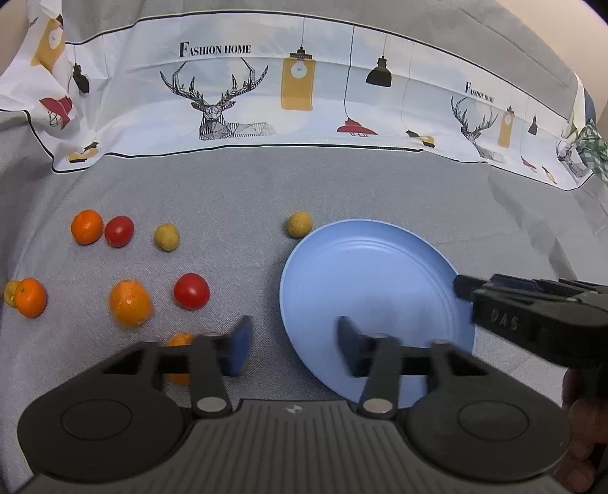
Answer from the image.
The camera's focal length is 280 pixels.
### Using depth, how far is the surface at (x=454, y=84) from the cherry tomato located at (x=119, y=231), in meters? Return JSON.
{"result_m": 0.705}

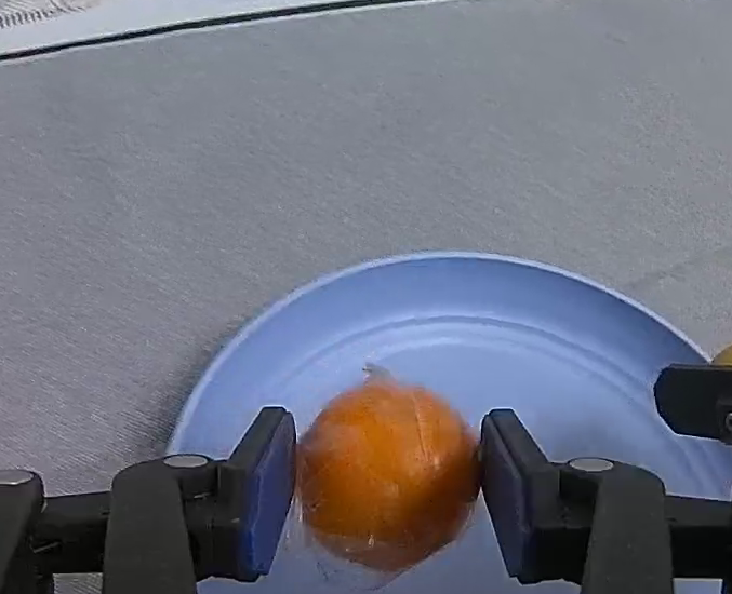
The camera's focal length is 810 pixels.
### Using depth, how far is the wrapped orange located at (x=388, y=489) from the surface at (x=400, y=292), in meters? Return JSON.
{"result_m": 0.141}

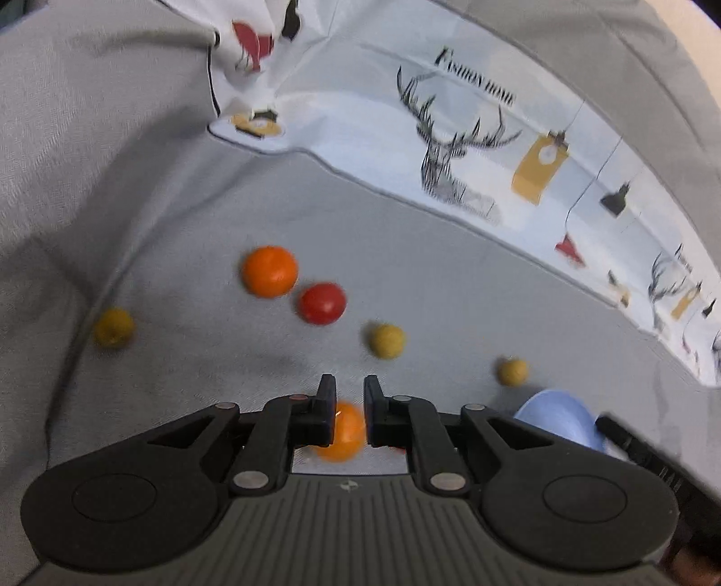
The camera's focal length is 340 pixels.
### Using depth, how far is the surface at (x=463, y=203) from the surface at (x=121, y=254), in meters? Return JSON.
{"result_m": 0.371}

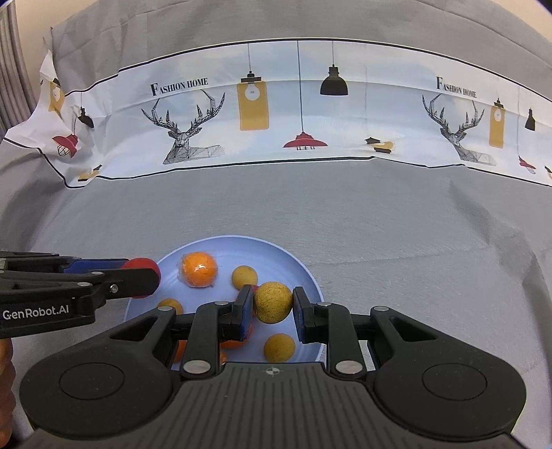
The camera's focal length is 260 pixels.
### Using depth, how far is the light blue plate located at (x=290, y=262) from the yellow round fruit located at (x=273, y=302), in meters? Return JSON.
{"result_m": 0.139}

